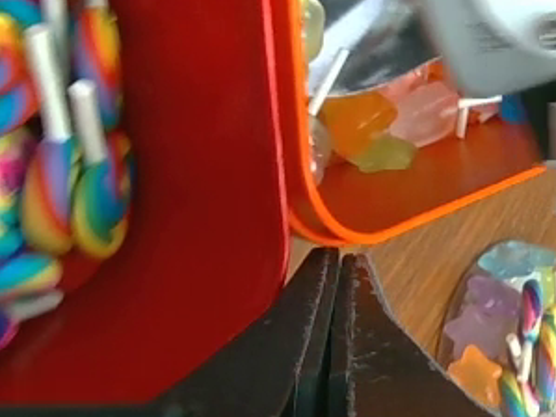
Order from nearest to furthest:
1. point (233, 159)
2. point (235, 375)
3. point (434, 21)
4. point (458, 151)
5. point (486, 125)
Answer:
1. point (235, 375)
2. point (434, 21)
3. point (233, 159)
4. point (458, 151)
5. point (486, 125)

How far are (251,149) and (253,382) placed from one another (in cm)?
5.0

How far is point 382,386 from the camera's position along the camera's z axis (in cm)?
8.1

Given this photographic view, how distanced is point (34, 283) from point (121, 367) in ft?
0.074

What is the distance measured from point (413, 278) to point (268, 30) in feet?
0.500

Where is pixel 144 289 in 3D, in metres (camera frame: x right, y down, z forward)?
(-0.025, 0.015, 0.147)

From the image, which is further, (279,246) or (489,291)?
(489,291)

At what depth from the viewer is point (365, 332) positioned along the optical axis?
10.0 cm

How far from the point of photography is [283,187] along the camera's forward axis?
0.396ft

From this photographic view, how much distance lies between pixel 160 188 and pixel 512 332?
0.153 metres

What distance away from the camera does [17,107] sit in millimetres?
134

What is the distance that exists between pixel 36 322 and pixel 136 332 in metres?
0.023

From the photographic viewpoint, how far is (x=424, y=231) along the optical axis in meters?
0.249

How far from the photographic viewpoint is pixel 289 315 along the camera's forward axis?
0.107 metres

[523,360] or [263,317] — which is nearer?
[263,317]

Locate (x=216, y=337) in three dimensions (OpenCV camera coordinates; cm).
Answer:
(-1.0, 2.2, 12.9)

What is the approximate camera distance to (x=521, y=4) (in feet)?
0.328

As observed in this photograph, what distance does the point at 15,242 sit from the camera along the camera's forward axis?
0.452ft

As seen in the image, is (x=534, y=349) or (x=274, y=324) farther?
(x=534, y=349)

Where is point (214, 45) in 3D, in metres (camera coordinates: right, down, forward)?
(-0.011, -0.028, 0.126)

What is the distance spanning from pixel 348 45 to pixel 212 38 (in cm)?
6.5

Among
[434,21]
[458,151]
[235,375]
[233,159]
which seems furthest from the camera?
[458,151]

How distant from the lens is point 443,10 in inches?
4.24
